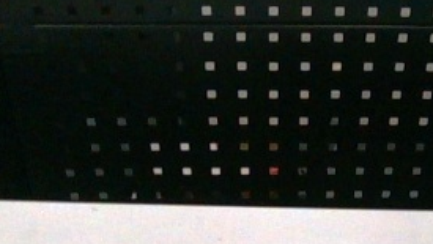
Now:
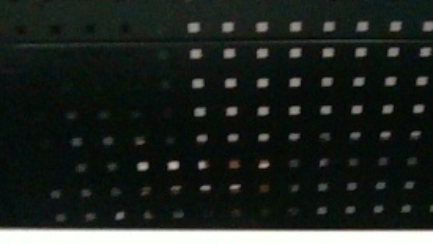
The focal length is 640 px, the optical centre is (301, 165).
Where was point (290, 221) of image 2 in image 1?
[298, 201]
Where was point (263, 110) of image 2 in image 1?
[274, 94]
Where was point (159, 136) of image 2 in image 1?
[171, 117]
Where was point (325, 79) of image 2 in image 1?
[334, 64]
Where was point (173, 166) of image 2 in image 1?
[185, 147]
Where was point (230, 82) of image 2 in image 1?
[241, 65]
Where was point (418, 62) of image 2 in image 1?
[427, 48]
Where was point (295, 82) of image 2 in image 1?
[305, 66]
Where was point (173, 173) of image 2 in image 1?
[185, 154]
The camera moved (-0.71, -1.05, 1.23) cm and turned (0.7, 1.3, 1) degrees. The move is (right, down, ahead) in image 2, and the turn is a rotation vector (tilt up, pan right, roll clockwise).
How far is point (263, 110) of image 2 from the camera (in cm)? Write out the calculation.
Match in image 1: (274, 94)
Lens distortion: small
Without the rotation = (274, 94) rotated by (-0.7, -1.3, -1) degrees = (258, 102)
Parallax in y = 102 - 110 = -8 px, too small to triangulate
Estimated depth ≈ 75.3 cm
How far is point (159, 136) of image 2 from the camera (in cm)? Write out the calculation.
Match in image 1: (171, 117)
Lens distortion: small
Without the rotation = (171, 117) rotated by (-0.7, -1.3, -1) degrees = (155, 127)
Parallax in y = 127 - 136 = -9 px, too small to triangulate
Estimated depth ≈ 76.2 cm
